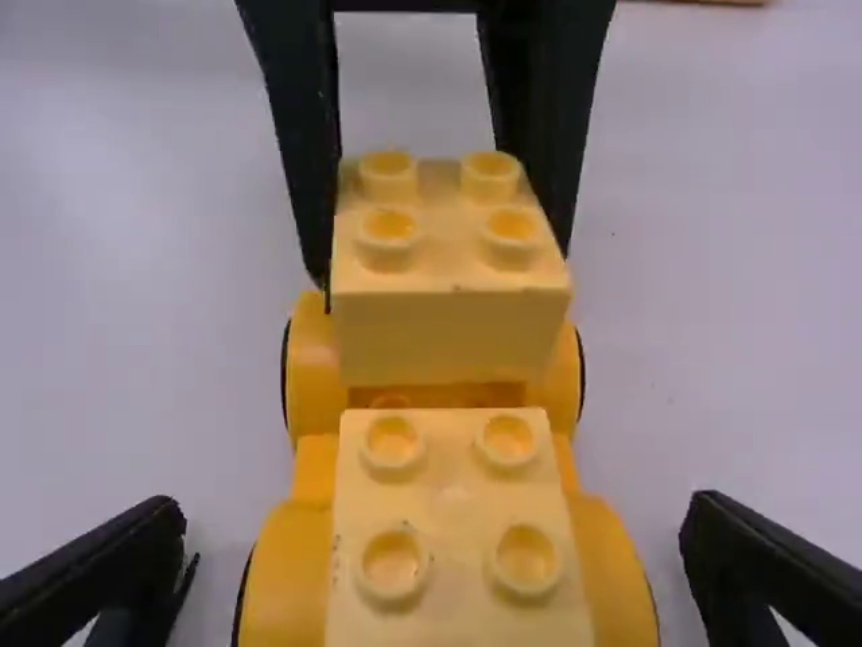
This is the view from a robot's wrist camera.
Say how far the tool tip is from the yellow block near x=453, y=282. Looks like 4.7 centimeters.
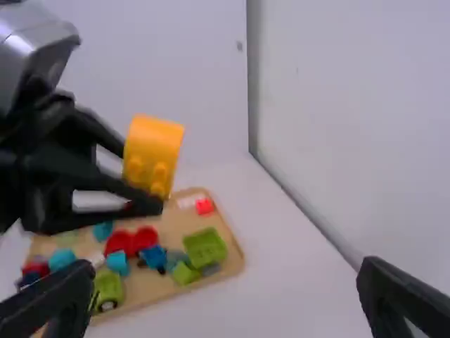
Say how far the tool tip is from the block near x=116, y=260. Looks like 44.0 centimeters.
